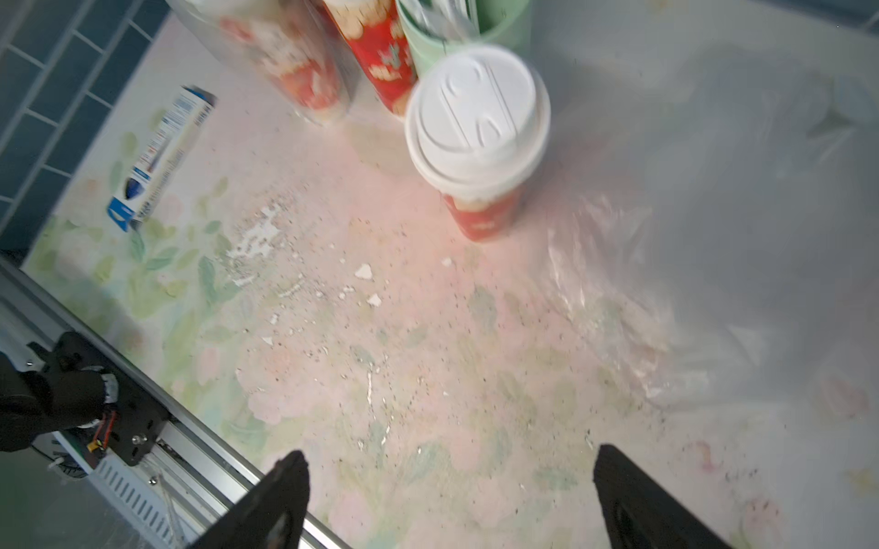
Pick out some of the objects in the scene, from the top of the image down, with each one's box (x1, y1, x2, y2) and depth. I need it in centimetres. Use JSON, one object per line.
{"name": "clear plastic cup", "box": [168, 0, 349, 125], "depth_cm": 29.0}
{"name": "paper cup with lid", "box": [405, 45, 550, 241], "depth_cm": 18.4}
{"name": "clear plastic bag", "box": [538, 51, 879, 407], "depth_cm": 32.0}

